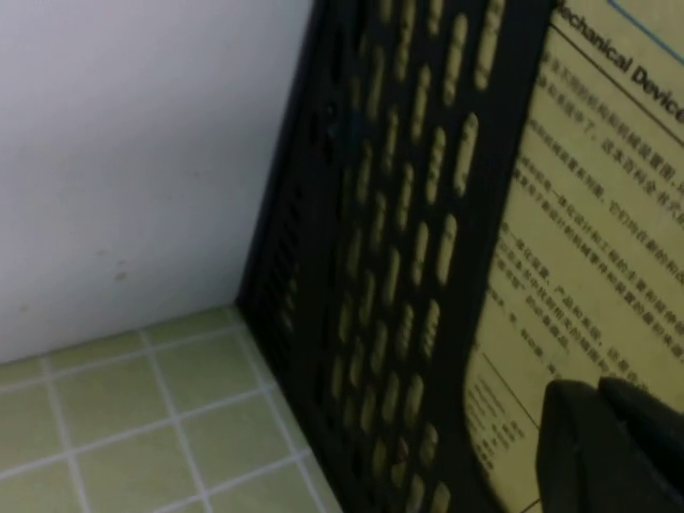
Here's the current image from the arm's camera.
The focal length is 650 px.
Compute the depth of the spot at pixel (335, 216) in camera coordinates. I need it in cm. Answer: Depth: 28.9 cm.
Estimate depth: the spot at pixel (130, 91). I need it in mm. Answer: Roughly 277 mm.
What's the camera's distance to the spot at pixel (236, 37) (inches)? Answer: Roughly 11.2 in from the viewpoint.
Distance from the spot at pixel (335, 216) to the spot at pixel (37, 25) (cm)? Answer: It comes to 13.6 cm.
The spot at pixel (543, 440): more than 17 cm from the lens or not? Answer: nope
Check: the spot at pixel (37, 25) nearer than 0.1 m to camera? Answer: nope
